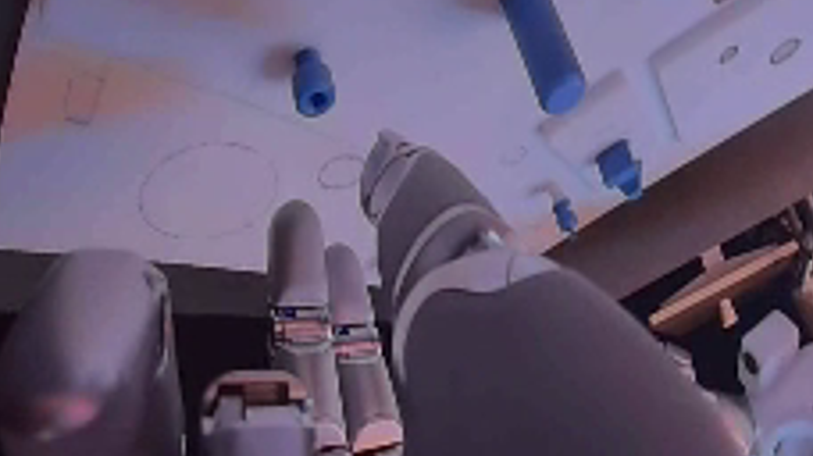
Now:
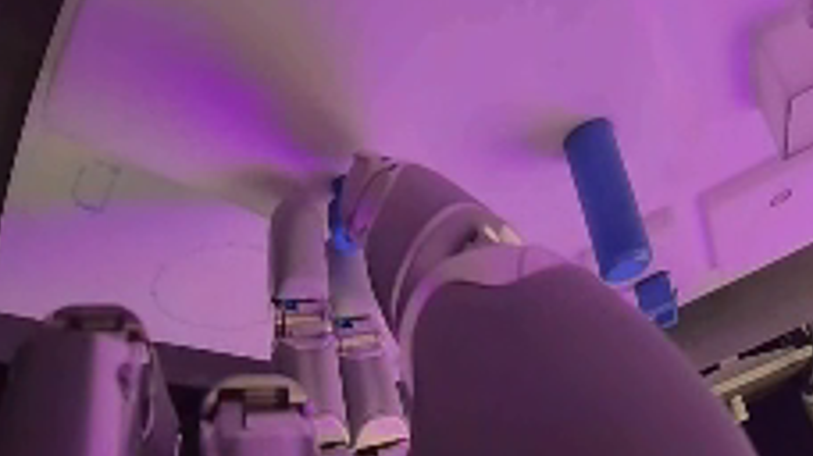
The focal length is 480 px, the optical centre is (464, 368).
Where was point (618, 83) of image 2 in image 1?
out of view
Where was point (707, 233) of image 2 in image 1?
[663, 99]
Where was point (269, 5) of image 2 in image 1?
out of view
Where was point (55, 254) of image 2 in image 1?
[48, 178]
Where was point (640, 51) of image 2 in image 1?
out of view
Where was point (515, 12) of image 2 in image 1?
out of view
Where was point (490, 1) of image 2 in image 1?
out of view
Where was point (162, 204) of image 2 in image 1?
[144, 110]
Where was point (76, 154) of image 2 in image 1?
[65, 71]
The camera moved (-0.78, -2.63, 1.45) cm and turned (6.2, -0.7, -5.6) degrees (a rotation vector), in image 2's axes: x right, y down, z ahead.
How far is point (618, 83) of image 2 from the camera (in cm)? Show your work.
In image 1: out of view, so can't triangulate
Depth by eye ≈ 13.6 cm
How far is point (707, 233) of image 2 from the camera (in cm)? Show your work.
In image 1: (663, 99)
Lens distortion: too large to triangulate
Depth by eye ≈ 24.0 cm
